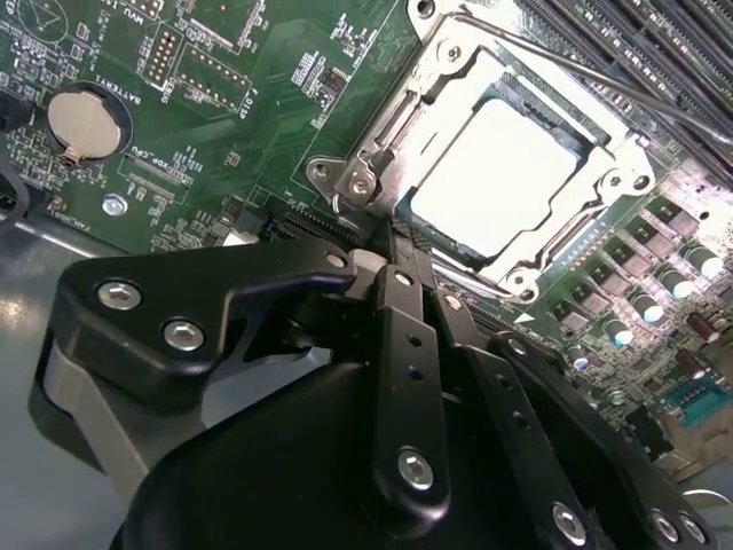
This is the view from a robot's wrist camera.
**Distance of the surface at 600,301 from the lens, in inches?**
7.0 in.

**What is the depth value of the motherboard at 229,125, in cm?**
14.0 cm.

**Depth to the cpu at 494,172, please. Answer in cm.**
14.4 cm.

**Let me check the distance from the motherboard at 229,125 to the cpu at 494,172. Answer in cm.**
8.4 cm.

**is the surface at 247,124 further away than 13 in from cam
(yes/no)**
No.

